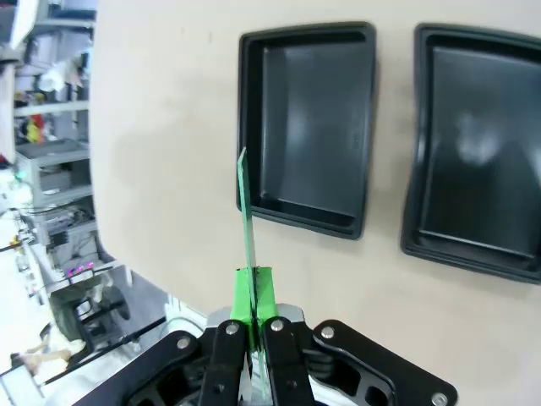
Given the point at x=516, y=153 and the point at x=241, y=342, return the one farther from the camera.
Between the point at x=516, y=153 and the point at x=241, y=342, the greater distance from the camera belongs to the point at x=516, y=153.
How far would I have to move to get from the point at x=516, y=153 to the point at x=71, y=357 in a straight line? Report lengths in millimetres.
The point at x=71, y=357 lies at a distance from the point at x=516, y=153 of about 3094mm.
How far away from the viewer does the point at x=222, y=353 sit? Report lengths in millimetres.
The range from the camera to the point at x=222, y=353 is 89mm.
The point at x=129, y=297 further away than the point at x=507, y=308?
Yes
